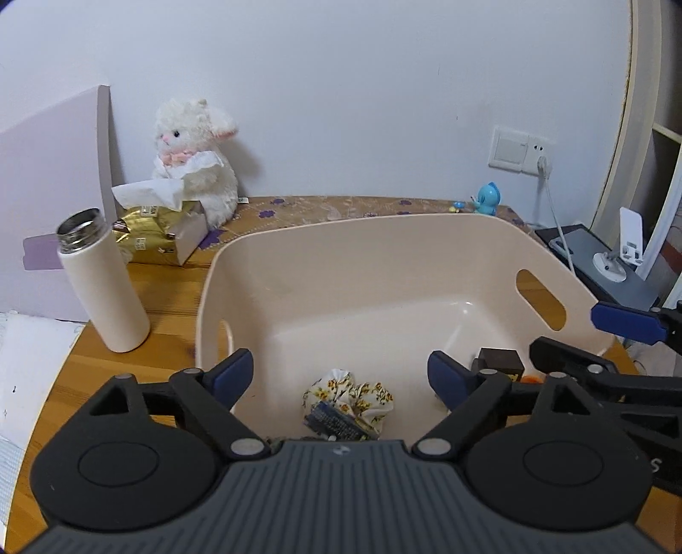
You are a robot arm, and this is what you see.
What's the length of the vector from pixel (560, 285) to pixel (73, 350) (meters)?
0.546m
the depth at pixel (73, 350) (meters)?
0.281m
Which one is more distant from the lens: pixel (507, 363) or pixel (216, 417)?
pixel (507, 363)
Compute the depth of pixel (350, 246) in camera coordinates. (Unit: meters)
0.299m
